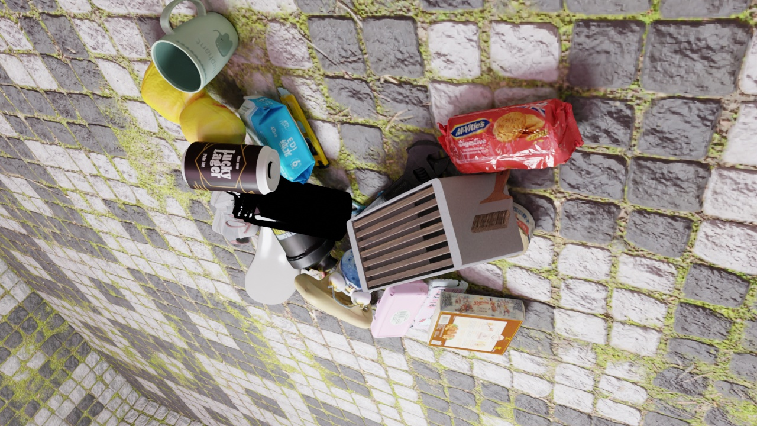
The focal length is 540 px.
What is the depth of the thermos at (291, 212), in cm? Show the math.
Edge pixels: (228, 193), (351, 217)
Physical size across the view ≈ 20.4 cm
Size in the image = √((351 - 228)² + (217 - 193)²) = 125 px
Distance from the camera = focal length × physical size / size in the image = 540 × 20.4 / 125 = 88.1 cm
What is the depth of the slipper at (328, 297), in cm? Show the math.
Edge pixels: (300, 273), (369, 328)
Physical size across the view ≈ 17.4 cm
Size in the image = √((369 - 300)² + (328 - 273)²) = 88 px
Distance from the camera = focal length × physical size / size in the image = 540 × 17.4 / 88 = 106.8 cm
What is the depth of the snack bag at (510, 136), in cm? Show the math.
Edge pixels: (443, 149), (578, 127)
Physical size across the view ≈ 16.6 cm
Size in the image = √((578 - 443)² + (149 - 127)²) = 137 px
Distance from the camera = focal length × physical size / size in the image = 540 × 16.6 / 137 = 65.4 cm
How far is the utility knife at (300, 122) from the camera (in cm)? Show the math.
Edge pixels: (280, 86), (324, 168)
Physical size across the view ≈ 14.7 cm
Size in the image = √((324 - 280)² + (168 - 86)²) = 93 px
Distance from the camera = focal length × physical size / size in the image = 540 × 14.7 / 93 = 85.4 cm
